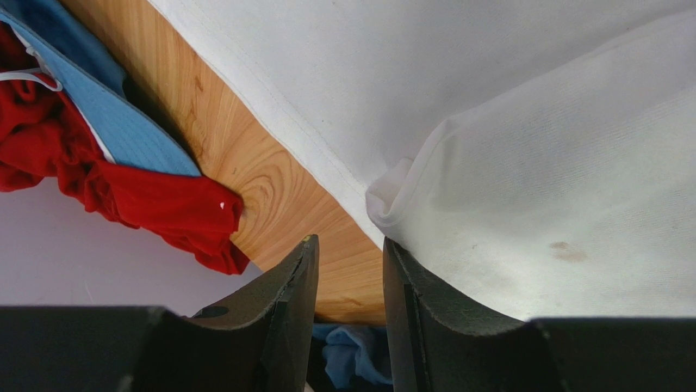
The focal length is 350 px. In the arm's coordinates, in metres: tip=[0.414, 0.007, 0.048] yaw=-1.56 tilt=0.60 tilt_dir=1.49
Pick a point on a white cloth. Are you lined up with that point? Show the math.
White cloth: pixel (351, 72)
Spot straight below the gripper: (392, 195)
Gap right in the picture ≈ -0.023 m
Gap up in the picture ≈ 0.055 m
Picture right, in the arm's axes = (cos(yaw), sin(yaw)) = (cos(-1.56), sin(-1.56)) = (0.011, -1.000)
Picture up, in the arm's axes = (-sin(yaw), cos(yaw)) = (1.000, 0.011)
Move = gap right × picture right + gap up × picture up = -0.023 × (0.011, -1.000) + 0.055 × (1.000, 0.011) = (0.055, 0.024) m
Goal = tip + move = (0.414, 0.007) + (0.055, 0.024) = (0.469, 0.031) m
Distance to move = √(0.055² + 0.024²) = 0.060 m
Lined up (within 0.02 m)? 0.060 ≥ 0.02, so no
